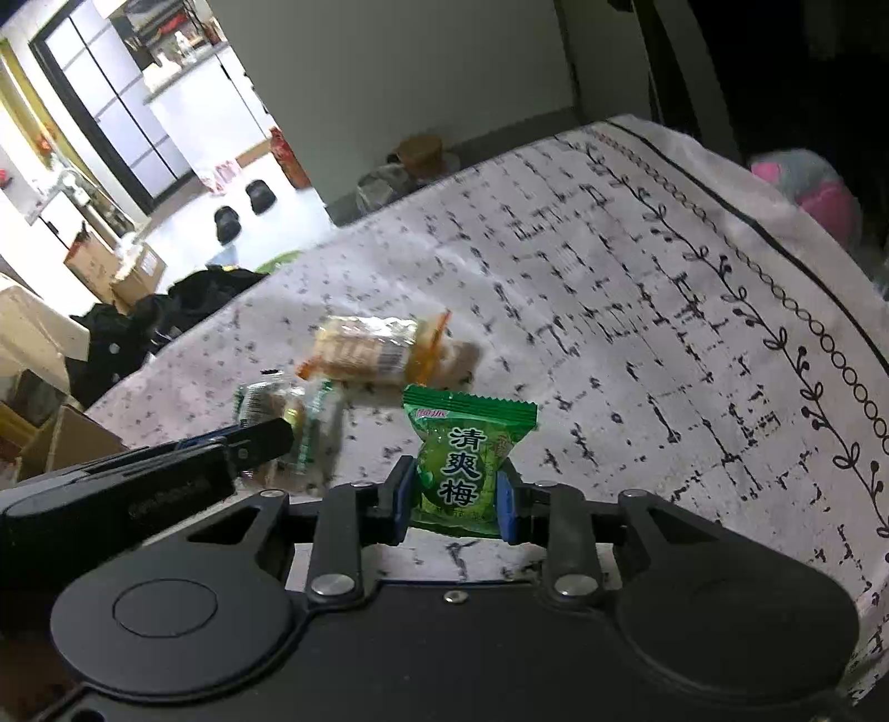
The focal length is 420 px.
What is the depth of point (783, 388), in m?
0.164
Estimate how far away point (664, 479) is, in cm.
16.1
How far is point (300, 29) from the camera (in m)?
0.772
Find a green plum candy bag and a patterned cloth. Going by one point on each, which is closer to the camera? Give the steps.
Green plum candy bag: pixel (464, 450), depth ≈ 13.4 cm
Patterned cloth: pixel (667, 333), depth ≈ 21.0 cm
Depths: 13.4 < 21.0
Closer to the camera: green plum candy bag
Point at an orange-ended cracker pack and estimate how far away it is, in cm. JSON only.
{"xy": [377, 350], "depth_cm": 23.9}
